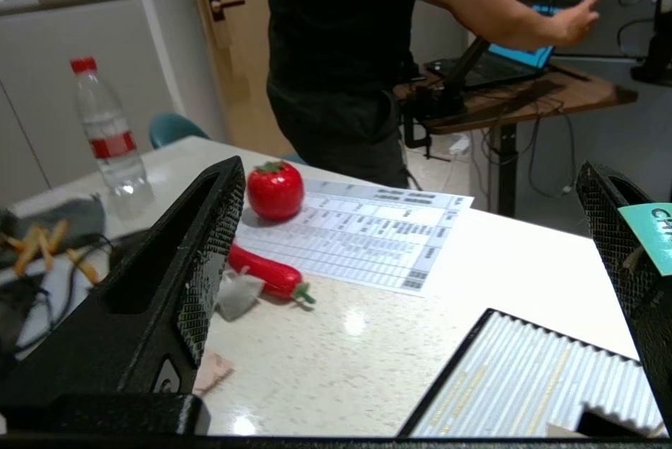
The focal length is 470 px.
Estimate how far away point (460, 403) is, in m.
0.346
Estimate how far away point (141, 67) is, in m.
1.849
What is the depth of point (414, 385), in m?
0.366
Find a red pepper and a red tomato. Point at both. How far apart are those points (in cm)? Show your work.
Red pepper: at (286, 285), depth ≈ 45.9 cm
Red tomato: at (274, 182), depth ≈ 58.8 cm
Gap in the image plane ≈ 11.4 cm
Depth gap = 58.8 − 45.9 = 12.9 cm
Total distance = √(gap in the image plane² + depth gap²) = √(11.4² + 12.9²) = 17.2 cm
